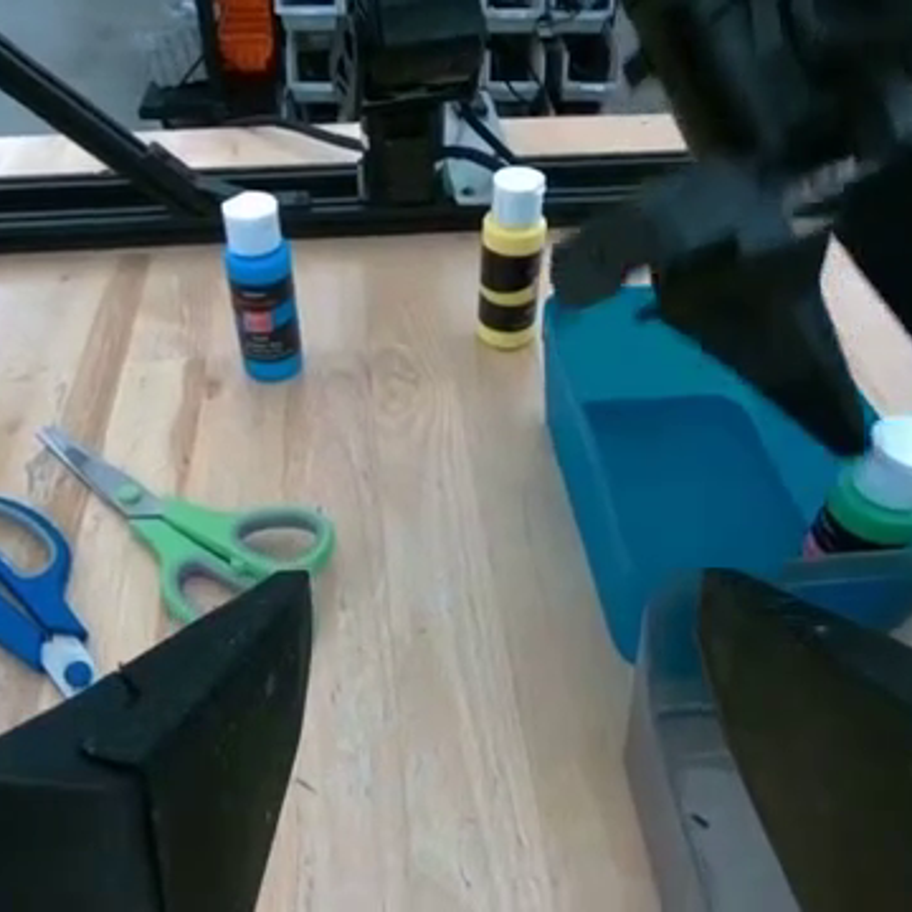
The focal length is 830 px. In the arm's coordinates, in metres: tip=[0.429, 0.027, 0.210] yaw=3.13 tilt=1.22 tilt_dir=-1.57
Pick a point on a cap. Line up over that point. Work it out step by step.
Cap: at (910, 457)
Spot straight below the gripper: below the image
Gap right in the image ≈ 0.151 m
Gap up in the image ≈ 0.139 m
Image right, in the arm's axes = (cos(yaw), sin(yaw)) = (cos(3.13), sin(3.13)) = (-1.000, 0.012)
Image up, in the arm's axes = (-sin(yaw), cos(yaw)) = (-0.012, -1.000)
Move = gap right × image right + gap up × image up = 0.151 × (-1.000, 0.012) + 0.139 × (-0.012, -1.000) = (-0.153, -0.137) m
Goal = tip + move = (0.429, 0.027) + (-0.153, -0.137) = (0.276, -0.110) m
Length of the move = √((-0.153)² + (-0.137)²) = 0.205 m
Already lined up (within 0.02 m)? 0.205 ≥ 0.02, so no
